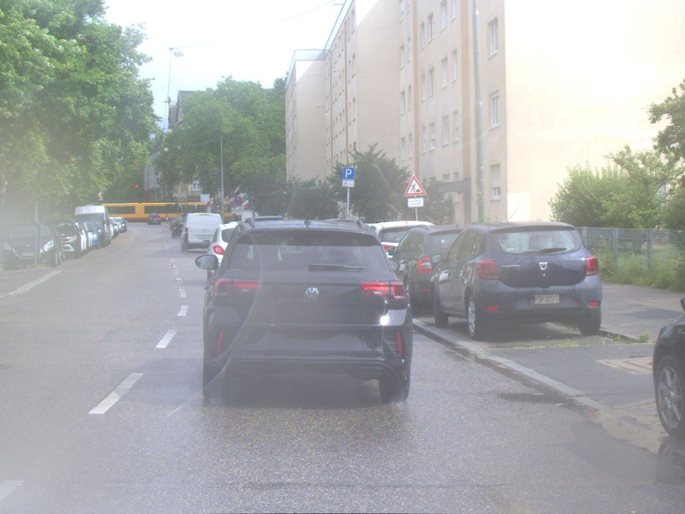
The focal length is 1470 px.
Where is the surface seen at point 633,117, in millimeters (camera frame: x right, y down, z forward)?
(10675, -5102, 53986)

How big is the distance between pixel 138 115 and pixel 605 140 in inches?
756

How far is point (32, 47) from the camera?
36.0 metres

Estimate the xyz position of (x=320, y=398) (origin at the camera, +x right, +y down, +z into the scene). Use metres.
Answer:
(-0.18, 1.10, 11.49)

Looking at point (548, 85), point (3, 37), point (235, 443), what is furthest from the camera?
point (548, 85)

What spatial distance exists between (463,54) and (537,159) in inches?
588

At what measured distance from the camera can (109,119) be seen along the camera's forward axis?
5909cm

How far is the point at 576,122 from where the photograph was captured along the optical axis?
5385cm

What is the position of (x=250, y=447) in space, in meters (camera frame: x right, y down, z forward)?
(-0.66, 1.36, 10.54)

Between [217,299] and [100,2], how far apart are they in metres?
51.7

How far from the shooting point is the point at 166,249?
11.5 m

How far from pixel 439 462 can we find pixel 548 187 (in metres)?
45.1

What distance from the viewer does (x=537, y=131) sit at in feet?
177

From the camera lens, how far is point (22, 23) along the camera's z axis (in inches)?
1425

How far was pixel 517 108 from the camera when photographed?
53837mm

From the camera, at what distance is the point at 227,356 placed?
1159 cm

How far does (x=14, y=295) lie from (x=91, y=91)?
31021mm

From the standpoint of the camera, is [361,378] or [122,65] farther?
[122,65]

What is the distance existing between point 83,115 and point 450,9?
2154cm

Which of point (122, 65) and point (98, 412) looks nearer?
point (98, 412)

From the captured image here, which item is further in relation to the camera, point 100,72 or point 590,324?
point 100,72

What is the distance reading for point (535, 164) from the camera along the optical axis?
53.9 metres

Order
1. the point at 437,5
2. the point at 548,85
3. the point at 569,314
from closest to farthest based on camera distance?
the point at 569,314 → the point at 548,85 → the point at 437,5
